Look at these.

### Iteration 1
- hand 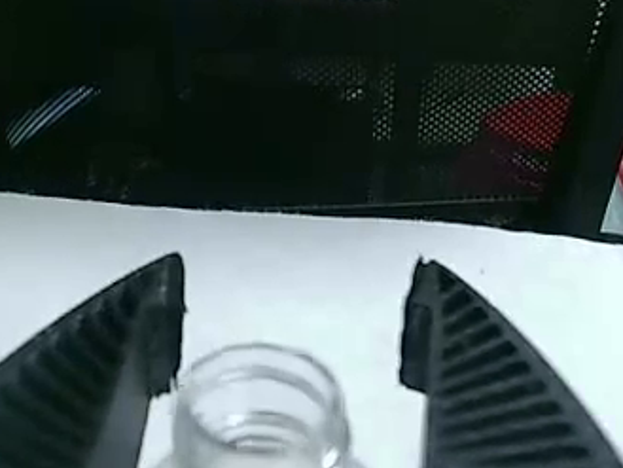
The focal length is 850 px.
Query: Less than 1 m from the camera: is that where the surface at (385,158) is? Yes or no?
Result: yes
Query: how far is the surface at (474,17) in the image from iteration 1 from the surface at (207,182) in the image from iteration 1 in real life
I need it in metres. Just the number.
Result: 0.243
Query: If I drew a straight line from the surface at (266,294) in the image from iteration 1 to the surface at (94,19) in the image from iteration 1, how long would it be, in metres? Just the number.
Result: 0.330

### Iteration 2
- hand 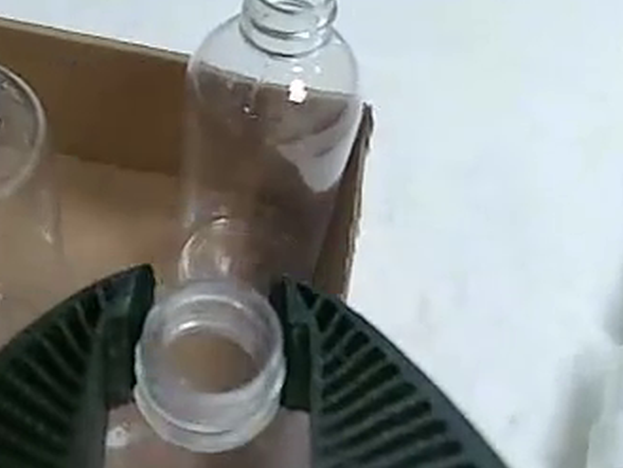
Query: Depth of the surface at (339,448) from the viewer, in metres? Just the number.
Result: 0.099

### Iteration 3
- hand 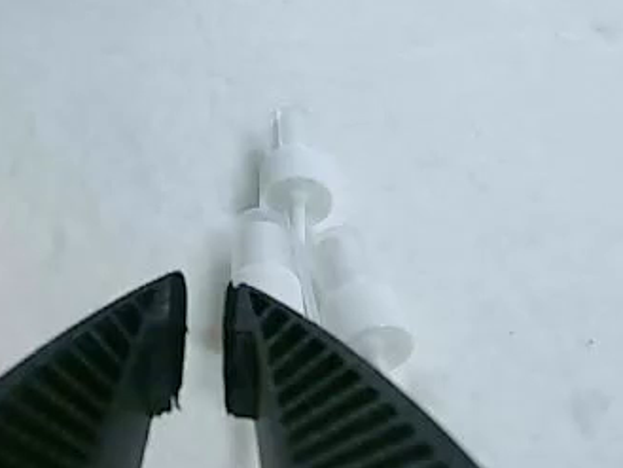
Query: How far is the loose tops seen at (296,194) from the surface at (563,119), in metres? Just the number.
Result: 0.133
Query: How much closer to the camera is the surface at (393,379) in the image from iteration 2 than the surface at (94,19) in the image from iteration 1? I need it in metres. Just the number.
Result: 0.489
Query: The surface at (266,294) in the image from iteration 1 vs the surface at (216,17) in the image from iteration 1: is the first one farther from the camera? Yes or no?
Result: no
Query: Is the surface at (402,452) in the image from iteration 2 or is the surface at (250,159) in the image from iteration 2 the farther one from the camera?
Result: surface at (250,159) in the image from iteration 2
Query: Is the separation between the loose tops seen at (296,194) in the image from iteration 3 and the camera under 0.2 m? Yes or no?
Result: no
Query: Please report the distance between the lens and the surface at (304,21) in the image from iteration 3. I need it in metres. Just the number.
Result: 0.372
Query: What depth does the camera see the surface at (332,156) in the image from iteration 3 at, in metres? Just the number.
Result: 0.315
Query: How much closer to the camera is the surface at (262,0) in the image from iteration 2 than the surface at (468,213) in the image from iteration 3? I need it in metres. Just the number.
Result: 0.118
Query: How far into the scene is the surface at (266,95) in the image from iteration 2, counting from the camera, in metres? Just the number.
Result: 0.196
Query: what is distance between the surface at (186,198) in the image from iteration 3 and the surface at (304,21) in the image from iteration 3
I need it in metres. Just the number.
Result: 0.123
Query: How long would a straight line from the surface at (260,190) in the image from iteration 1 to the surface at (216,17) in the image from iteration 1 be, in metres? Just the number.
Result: 0.146
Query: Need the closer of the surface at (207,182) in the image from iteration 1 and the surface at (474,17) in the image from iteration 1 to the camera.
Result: surface at (474,17) in the image from iteration 1
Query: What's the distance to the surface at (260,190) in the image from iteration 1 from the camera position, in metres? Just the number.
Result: 0.674
